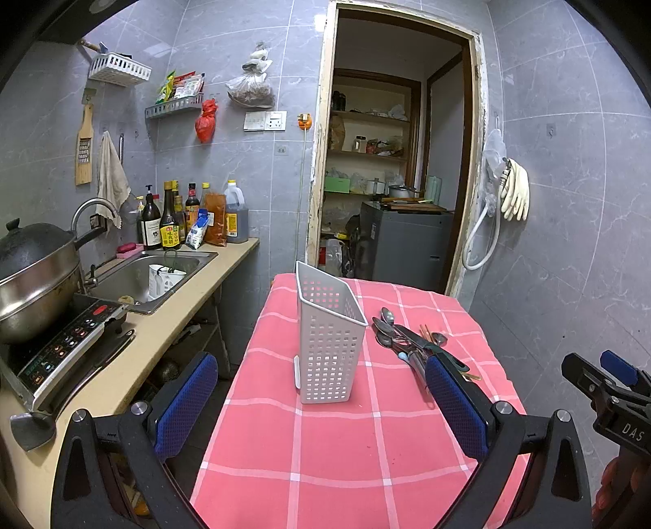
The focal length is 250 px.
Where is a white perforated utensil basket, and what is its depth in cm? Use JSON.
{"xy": [333, 322], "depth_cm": 26.2}
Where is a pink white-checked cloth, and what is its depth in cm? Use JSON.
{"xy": [378, 460], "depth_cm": 23.9}
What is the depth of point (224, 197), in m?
0.839
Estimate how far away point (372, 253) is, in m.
1.498
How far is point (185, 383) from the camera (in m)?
0.080
